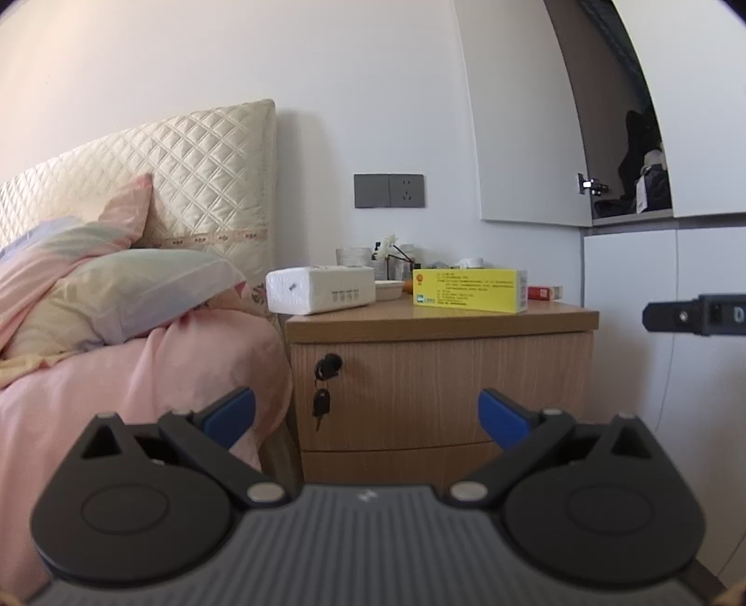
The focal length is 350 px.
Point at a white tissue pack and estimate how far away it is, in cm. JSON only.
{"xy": [322, 289], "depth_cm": 43.2}
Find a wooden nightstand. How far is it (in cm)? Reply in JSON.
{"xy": [437, 322], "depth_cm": 38.5}
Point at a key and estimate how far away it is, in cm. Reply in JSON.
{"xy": [322, 406], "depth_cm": 37.2}
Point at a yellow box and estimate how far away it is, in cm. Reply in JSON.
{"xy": [468, 291], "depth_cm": 43.4}
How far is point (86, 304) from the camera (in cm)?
29.7
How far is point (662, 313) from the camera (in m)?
0.150
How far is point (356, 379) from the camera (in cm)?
40.0
